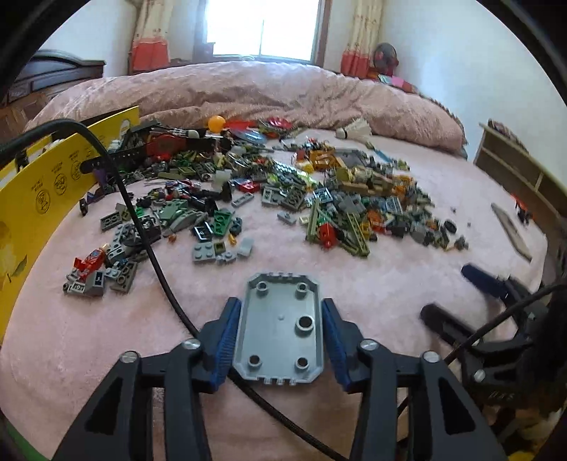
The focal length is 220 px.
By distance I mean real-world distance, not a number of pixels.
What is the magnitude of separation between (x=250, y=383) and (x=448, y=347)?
13.8 cm

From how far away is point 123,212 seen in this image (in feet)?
0.575

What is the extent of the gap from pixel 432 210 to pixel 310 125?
1.234ft

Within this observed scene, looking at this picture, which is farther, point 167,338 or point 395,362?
point 167,338

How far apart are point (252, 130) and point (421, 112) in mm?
634

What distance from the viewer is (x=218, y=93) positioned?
445mm

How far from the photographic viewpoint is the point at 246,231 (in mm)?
174

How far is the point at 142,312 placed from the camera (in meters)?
0.111

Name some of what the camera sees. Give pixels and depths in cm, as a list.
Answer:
- flat grey plate (279, 327): 11.2 cm

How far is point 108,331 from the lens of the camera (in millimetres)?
95

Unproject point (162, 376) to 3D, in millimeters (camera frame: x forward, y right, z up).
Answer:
(61, -43, -49)

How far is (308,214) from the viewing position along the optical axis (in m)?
0.199

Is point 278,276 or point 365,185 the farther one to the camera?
point 365,185

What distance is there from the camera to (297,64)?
0.590m

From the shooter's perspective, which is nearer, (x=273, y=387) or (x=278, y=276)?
(x=273, y=387)

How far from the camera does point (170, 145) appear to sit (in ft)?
0.896

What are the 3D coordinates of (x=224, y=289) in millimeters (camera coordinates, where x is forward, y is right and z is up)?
(132, -35, -28)

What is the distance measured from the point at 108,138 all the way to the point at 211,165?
0.712 ft
